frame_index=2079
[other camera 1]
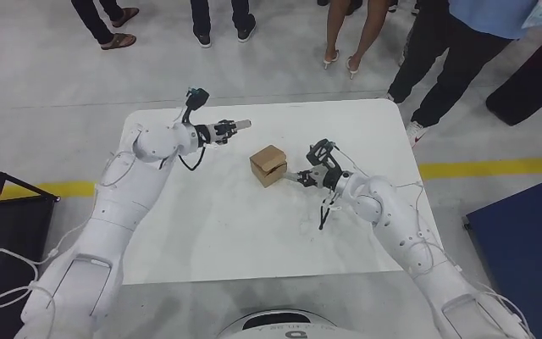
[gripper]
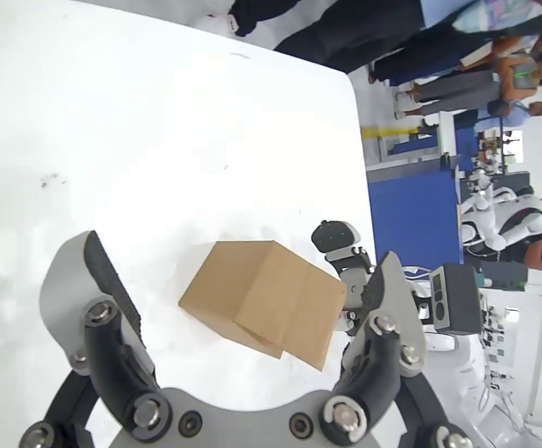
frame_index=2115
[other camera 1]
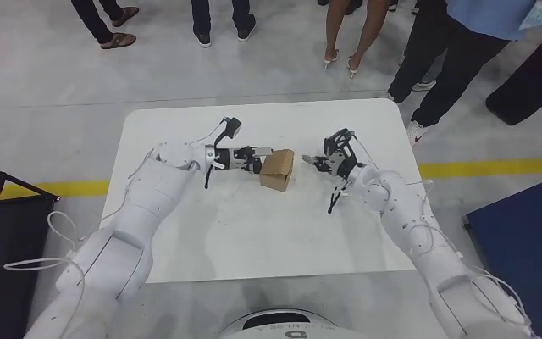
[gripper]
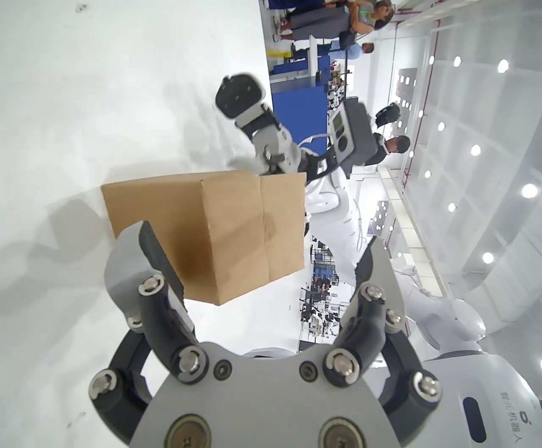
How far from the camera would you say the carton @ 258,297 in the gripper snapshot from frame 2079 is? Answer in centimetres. The carton @ 258,297 in the gripper snapshot from frame 2079 lies at roughly 21.0 cm from the camera.
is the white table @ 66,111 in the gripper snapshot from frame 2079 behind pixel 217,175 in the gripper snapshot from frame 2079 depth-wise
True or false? false
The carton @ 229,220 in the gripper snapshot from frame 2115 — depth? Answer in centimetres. In camera coordinates, the carton @ 229,220 in the gripper snapshot from frame 2115 has a depth of 12.1 cm.
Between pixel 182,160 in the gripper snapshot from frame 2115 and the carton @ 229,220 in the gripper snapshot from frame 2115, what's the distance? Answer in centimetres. The 3D distance between pixel 182,160 in the gripper snapshot from frame 2115 and the carton @ 229,220 in the gripper snapshot from frame 2115 comes to 12.7 cm.
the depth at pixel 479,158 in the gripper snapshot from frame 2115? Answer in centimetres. The estimated depth of pixel 479,158 in the gripper snapshot from frame 2115 from the camera is 456.2 cm.
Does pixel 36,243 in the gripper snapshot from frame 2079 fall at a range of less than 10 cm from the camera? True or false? false
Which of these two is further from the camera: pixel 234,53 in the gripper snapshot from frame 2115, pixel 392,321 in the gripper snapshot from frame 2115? Of pixel 234,53 in the gripper snapshot from frame 2115 and pixel 392,321 in the gripper snapshot from frame 2115, the one sitting further away is pixel 234,53 in the gripper snapshot from frame 2115.
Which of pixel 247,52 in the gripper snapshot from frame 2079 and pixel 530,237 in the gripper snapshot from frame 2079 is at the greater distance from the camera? Measured from the camera, the farther of pixel 247,52 in the gripper snapshot from frame 2079 and pixel 530,237 in the gripper snapshot from frame 2079 is pixel 530,237 in the gripper snapshot from frame 2079.
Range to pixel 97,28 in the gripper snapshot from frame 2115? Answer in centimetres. The estimated depth of pixel 97,28 in the gripper snapshot from frame 2115 from the camera is 11.9 cm.
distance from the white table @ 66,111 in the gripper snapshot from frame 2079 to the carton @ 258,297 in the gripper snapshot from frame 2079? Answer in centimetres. The 3D distance between the white table @ 66,111 in the gripper snapshot from frame 2079 and the carton @ 258,297 in the gripper snapshot from frame 2079 comes to 20.6 cm.
